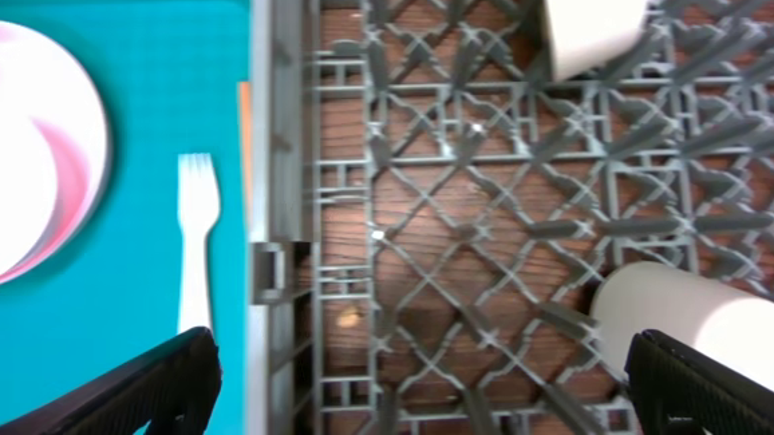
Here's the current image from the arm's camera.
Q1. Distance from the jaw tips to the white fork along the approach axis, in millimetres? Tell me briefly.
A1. The white fork: 193 millimetres.

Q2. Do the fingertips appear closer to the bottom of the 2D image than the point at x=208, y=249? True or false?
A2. True.

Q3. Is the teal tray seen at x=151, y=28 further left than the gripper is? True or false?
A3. True

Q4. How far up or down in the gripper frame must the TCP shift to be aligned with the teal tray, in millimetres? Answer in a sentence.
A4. Jog 49 millimetres up.

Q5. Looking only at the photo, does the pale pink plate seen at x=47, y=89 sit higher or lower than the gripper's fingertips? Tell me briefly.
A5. The pale pink plate seen at x=47, y=89 is higher in the photo.

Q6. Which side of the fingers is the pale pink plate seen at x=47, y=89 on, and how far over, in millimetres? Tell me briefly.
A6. Maybe 264 millimetres to the left.

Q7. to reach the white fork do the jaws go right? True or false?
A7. False

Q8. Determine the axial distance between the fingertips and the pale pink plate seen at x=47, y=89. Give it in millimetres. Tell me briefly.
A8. 229 millimetres more.

